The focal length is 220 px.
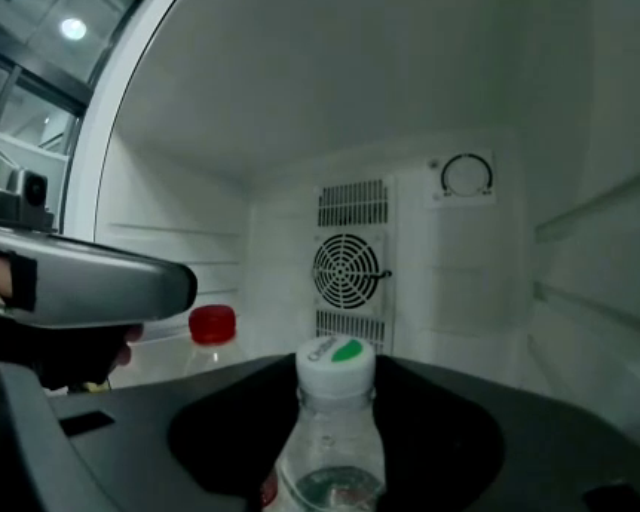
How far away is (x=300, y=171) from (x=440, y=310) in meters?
0.232

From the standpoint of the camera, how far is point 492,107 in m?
0.116

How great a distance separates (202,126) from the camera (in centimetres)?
18.7

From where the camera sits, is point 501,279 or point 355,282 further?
point 355,282

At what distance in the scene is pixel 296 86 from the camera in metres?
0.134

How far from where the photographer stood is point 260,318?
329 mm

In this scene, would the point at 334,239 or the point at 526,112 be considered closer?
the point at 526,112

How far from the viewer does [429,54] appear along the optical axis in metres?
0.089

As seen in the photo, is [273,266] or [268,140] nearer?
[268,140]

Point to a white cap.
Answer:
(337,371)

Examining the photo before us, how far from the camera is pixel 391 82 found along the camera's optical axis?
0.386ft

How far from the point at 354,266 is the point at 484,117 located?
0.588ft

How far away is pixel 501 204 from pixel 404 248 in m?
0.095

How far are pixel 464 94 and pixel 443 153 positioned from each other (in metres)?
0.066

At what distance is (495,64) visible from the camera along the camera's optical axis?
80 millimetres

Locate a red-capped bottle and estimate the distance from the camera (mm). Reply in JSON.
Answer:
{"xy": [211, 325], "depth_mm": 136}

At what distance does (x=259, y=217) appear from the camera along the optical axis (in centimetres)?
32.9

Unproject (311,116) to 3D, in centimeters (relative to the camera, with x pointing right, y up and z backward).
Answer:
(-0.9, 11.7, -16.7)

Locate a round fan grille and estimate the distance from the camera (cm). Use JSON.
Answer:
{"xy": [351, 269], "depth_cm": 22.6}

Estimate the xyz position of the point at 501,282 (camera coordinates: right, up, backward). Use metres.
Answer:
(0.147, -0.024, -0.148)
